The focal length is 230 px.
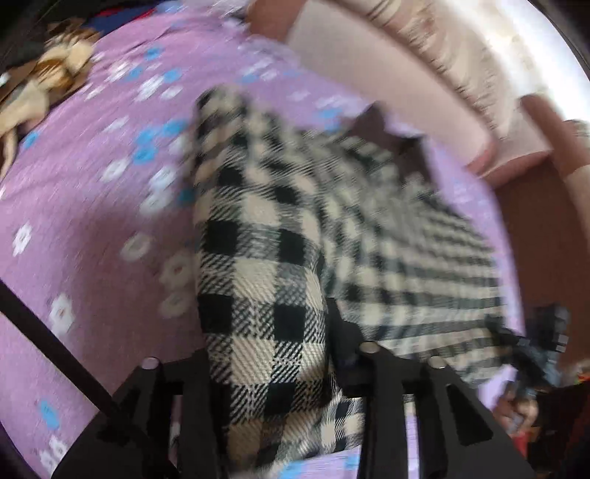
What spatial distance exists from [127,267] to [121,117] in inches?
6.20

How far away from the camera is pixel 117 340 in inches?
3.94

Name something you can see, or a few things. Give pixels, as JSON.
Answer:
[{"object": "purple flowered bedspread", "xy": [84, 206]}]

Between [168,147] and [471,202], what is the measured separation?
0.577 meters

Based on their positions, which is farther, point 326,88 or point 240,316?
point 326,88

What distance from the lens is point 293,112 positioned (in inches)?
9.91

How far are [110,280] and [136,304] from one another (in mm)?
25

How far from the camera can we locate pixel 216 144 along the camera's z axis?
12.1 cm

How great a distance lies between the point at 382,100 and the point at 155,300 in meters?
0.544

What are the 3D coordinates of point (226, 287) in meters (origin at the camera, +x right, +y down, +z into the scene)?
(-0.025, 0.015, 0.081)

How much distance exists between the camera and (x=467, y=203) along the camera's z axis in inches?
15.20

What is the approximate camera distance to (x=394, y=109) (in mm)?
422

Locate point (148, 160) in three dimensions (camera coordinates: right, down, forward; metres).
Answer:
(-0.120, -0.071, 0.151)

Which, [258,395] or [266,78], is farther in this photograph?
[266,78]

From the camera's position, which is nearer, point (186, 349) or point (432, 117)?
point (186, 349)

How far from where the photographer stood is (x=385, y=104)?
0.413m

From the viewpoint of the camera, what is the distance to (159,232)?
0.138 meters

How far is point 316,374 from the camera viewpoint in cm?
8.1
